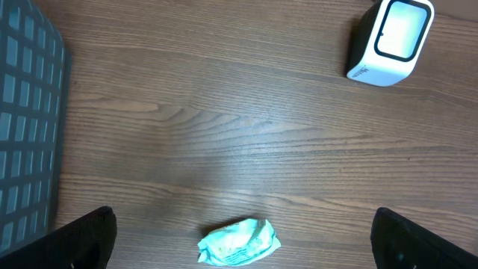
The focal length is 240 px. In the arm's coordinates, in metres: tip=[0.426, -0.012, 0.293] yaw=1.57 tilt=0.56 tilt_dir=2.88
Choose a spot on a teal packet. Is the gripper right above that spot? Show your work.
Teal packet: at (237, 243)
Going straight down, the gripper lands at: (209, 171)
Offset right in the picture: about 0.041 m
Offset up in the picture: about -0.101 m
Picture right, in the arm's axes = (cos(yaw), sin(yaw)) = (cos(1.57), sin(1.57)) = (0.001, 1.000)
Picture up, in the arm's axes = (-sin(yaw), cos(yaw)) = (-1.000, 0.001)
Move = offset right * picture right + offset up * picture up = 0.041 * (0.001, 1.000) + (-0.101) * (-1.000, 0.001) = (0.101, 0.041) m
Goal = tip + move = (0.426, -0.012) + (0.101, 0.041) = (0.527, 0.029) m
Length of the move = sqrt(0.101^2 + 0.041^2) = 0.109 m
Lined up (within 0.02 m)? 0.109 >= 0.02, so no
